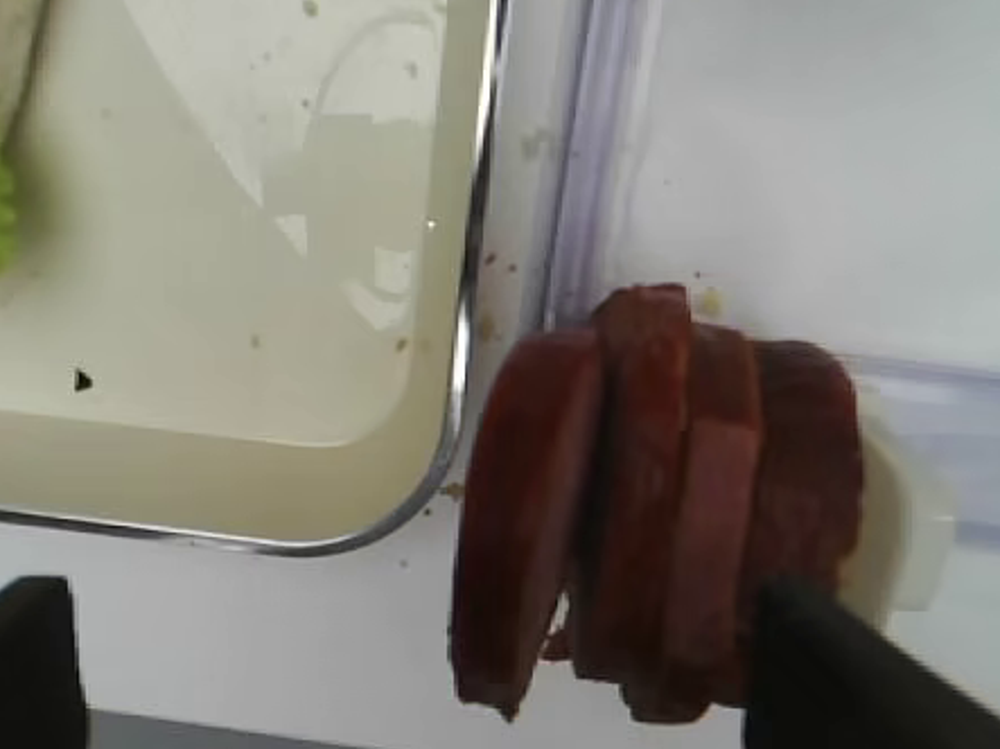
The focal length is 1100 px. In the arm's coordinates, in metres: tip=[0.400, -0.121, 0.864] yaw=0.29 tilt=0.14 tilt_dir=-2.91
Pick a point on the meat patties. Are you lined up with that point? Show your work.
Meat patties: pixel (662, 508)
Where the gripper would land: (434, 578)
Gap right in the picture ~ 0.029 m
Gap up in the picture ~ 0.003 m
Picture right, in the arm's axes = (cos(yaw), sin(yaw)) = (cos(0.29), sin(0.29)) = (0.958, 0.286)
Picture up, in the arm's axes = (-sin(yaw), cos(yaw)) = (-0.286, 0.958)
Move = gap right * picture right + gap up * picture up = 0.029 * (0.958, 0.286) + 0.003 * (-0.286, 0.958) = (0.027, 0.011) m
Target = tip + move = (0.400, -0.121) + (0.027, 0.011) = (0.427, -0.110) m
Length of the move = sqrt(0.027**2 + 0.011**2) = 0.029 m
Lined up (within 0.02 m)? 0.029 >= 0.02, so no
